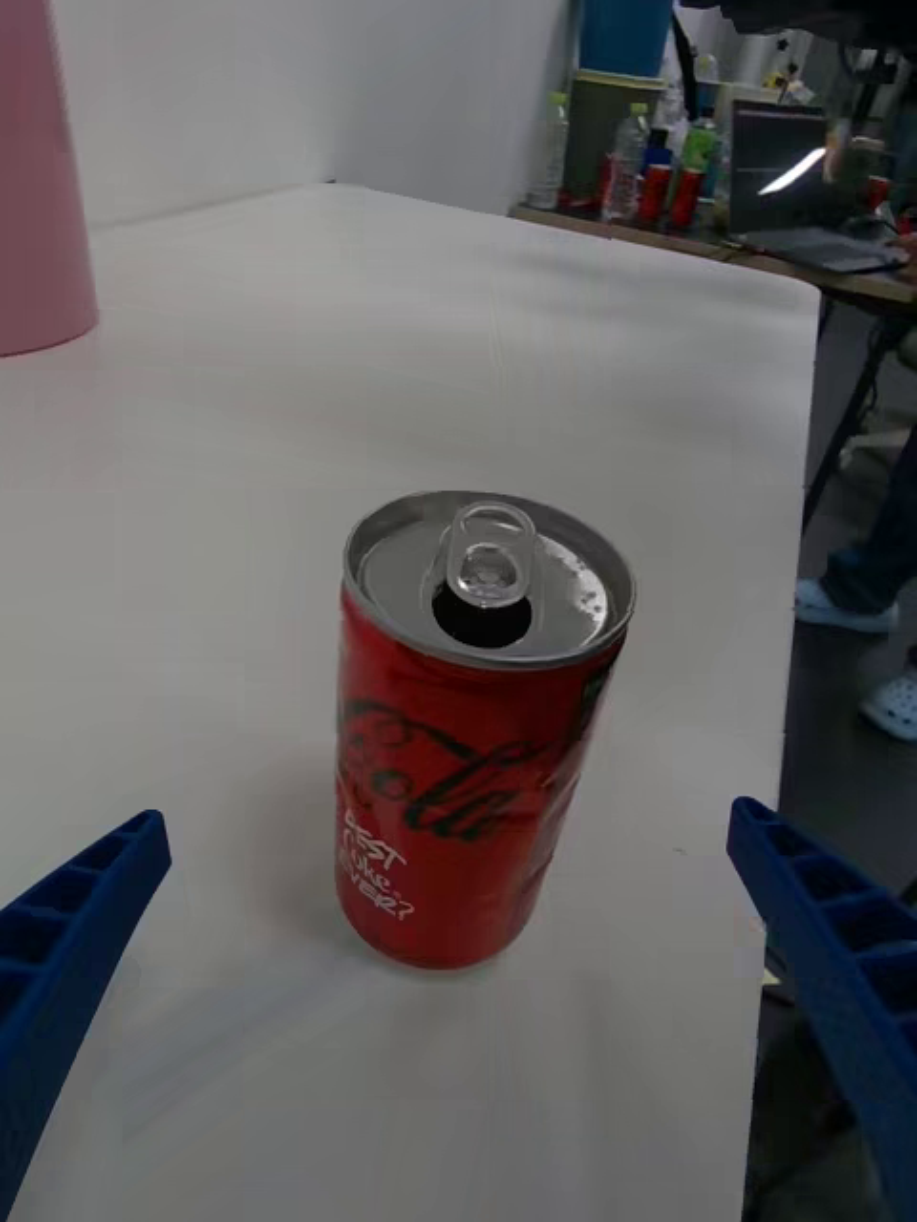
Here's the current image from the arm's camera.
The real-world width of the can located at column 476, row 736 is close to 5 centimetres.
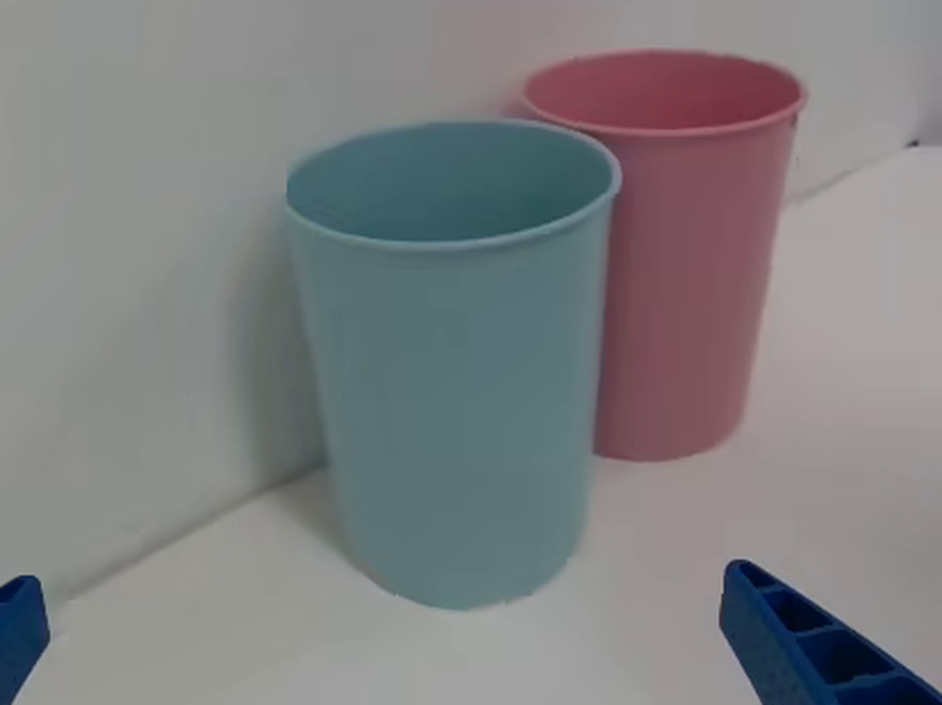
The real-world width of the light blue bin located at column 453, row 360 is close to 14 centimetres.
